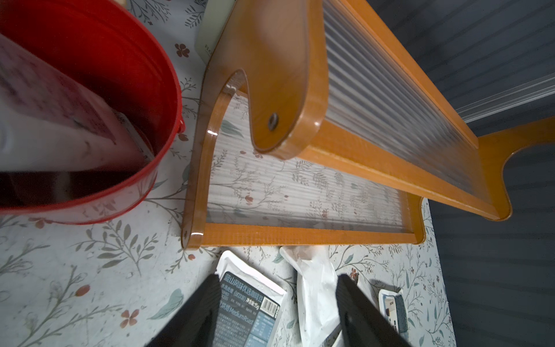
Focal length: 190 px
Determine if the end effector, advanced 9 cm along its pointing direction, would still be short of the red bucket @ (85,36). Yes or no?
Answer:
No.
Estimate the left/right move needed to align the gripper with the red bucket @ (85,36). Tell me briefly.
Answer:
Probably 10.5 cm to the left.
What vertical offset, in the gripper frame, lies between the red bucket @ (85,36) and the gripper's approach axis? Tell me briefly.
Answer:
10.2 cm up.
